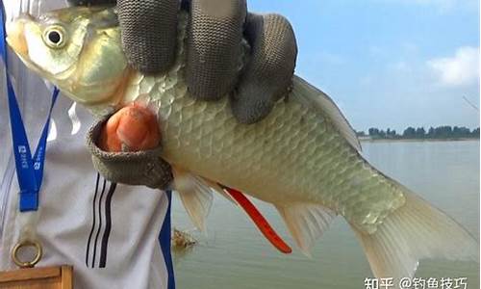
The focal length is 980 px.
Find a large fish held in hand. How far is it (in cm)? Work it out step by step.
Pixel: (246, 154)
Opposite edges: (12, 23), (477, 258)
Size in pixels = √((477 − 12)² + (258 − 23)²) = 521 px
Real size ≈ 22.0 cm
Depth = focal length × real size / size in pixels = 980 × 22.0 / 521 = 41.4 cm
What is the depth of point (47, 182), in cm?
44.6
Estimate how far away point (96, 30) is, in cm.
40.7
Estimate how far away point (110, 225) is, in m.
0.457
